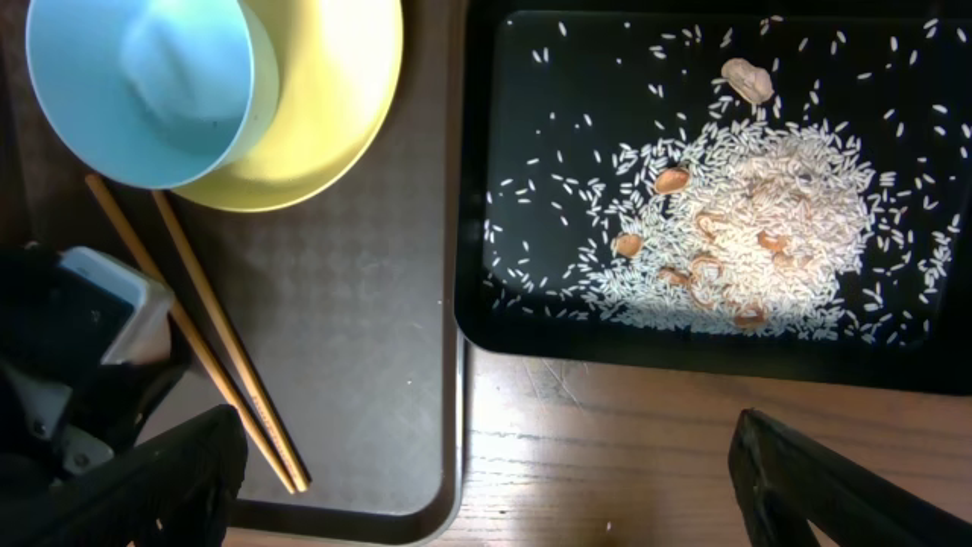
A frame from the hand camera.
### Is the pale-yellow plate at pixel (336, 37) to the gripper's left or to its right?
Left

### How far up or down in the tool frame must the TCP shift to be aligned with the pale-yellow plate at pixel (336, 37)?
76 millimeters up

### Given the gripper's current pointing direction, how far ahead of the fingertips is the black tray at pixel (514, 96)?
Approximately 210 millimeters

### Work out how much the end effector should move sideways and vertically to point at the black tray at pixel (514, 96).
16 millimeters right; 47 millimeters up

